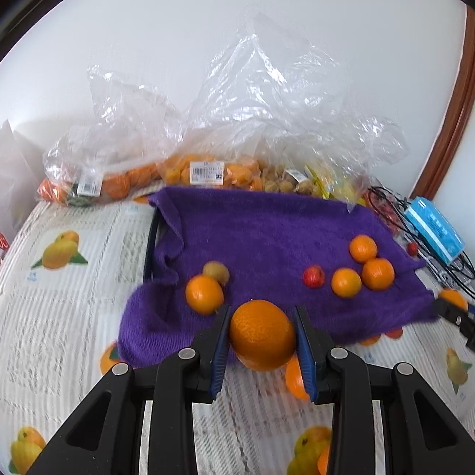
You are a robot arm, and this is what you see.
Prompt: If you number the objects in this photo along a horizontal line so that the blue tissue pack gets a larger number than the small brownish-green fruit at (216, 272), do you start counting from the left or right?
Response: Left.

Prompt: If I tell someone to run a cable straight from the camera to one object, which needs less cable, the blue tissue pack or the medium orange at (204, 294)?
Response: The medium orange.

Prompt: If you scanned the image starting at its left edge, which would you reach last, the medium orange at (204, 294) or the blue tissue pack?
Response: The blue tissue pack.

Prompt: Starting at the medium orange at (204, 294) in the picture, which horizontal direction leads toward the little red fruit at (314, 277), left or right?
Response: Right.

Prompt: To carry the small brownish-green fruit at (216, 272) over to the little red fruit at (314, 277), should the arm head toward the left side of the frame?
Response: No.

